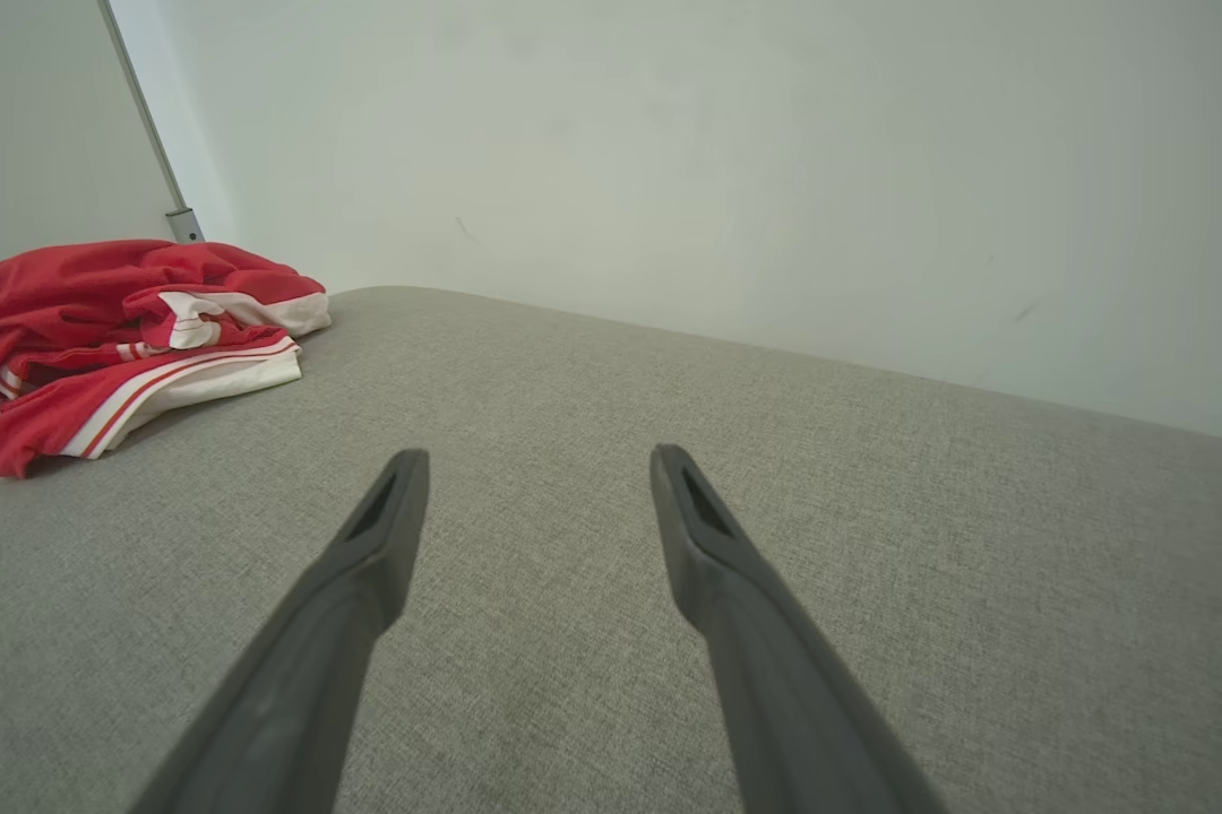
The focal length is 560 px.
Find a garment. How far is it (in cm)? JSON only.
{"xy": [108, 339], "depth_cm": 34.0}
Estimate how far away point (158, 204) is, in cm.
90.4
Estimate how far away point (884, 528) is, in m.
0.207
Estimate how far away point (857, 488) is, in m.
0.227
